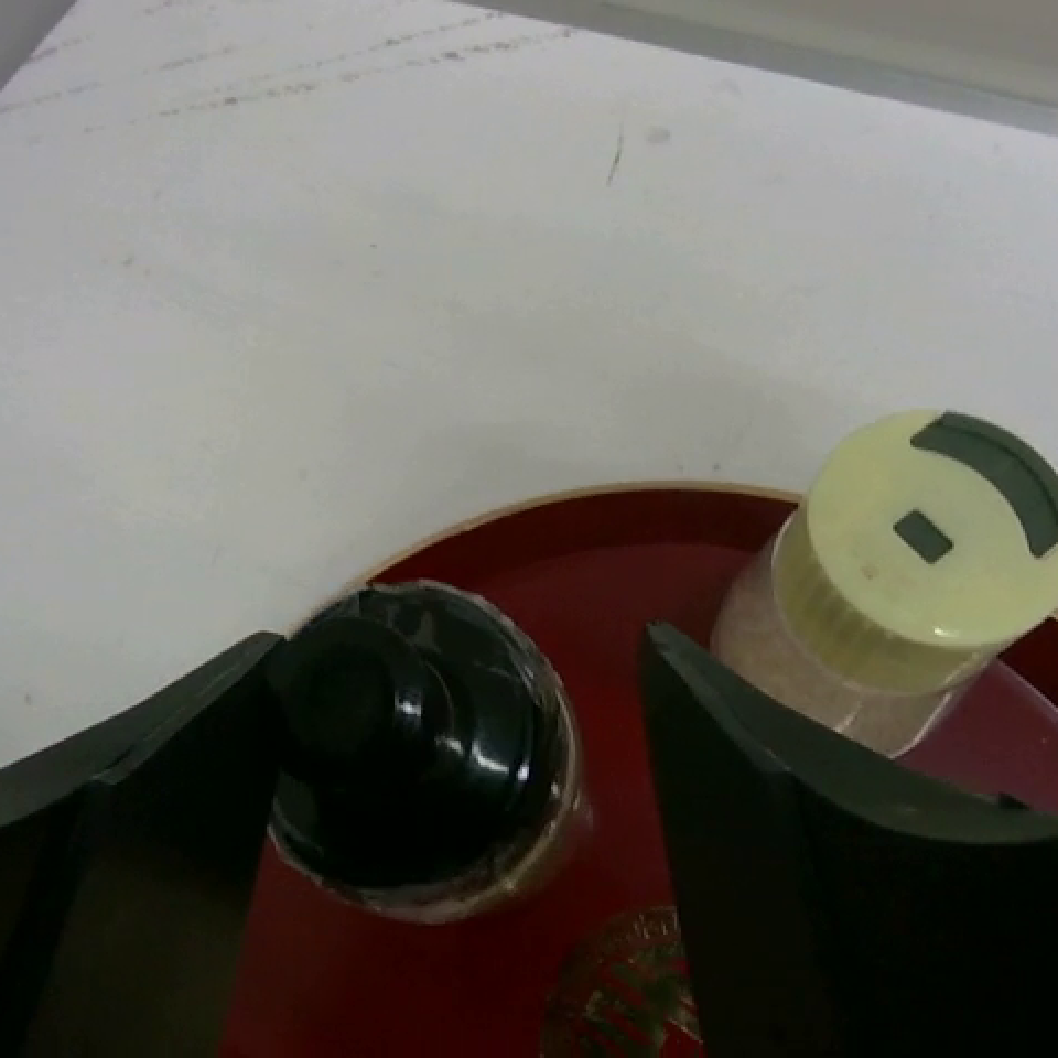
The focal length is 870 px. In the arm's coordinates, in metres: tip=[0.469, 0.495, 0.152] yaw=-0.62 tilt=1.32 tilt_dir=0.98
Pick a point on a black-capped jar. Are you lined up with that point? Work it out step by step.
Black-capped jar: at (424, 761)
Going straight down, the gripper lands at: (469, 663)
Gap right in the image ≈ -0.006 m
Gap up in the image ≈ -0.019 m
Image right, in the arm's axes = (cos(yaw), sin(yaw)) = (cos(-0.62), sin(-0.62)) = (0.814, -0.581)
Image up, in the arm's axes = (-sin(yaw), cos(yaw)) = (0.581, 0.814)
Move = gap right * image right + gap up * image up = -0.006 * (0.814, -0.581) + (-0.019) * (0.581, 0.814) = (-0.016, -0.012) m
Target = tip + move = (0.469, 0.495) + (-0.016, -0.012) = (0.453, 0.483) m
Distance to move = sqrt((-0.016)^2 + (-0.012)^2) = 0.02000 m
Lined up (within 0.02 m)? 0.02000 >= 0.02, so no
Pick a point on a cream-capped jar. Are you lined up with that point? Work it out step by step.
Cream-capped jar: at (907, 563)
Going straight down, the gripper lands at: (469, 663)
Gap right in the image ≈ 0.078 m
Gap up in the image ≈ 0.014 m
Image right, in the arm's axes = (cos(yaw), sin(yaw)) = (cos(-0.62), sin(-0.62)) = (0.814, -0.581)
Image up, in the arm's axes = (-sin(yaw), cos(yaw)) = (0.581, 0.814)
Move = gap right * image right + gap up * image up = 0.078 * (0.814, -0.581) + 0.014 * (0.581, 0.814) = (0.072, -0.034) m
Target = tip + move = (0.469, 0.495) + (0.072, -0.034) = (0.541, 0.461) m
Distance to move = sqrt(0.072^2 + (-0.034)^2) = 0.080 m
Lined up (within 0.02 m)? 0.080 >= 0.02, so no
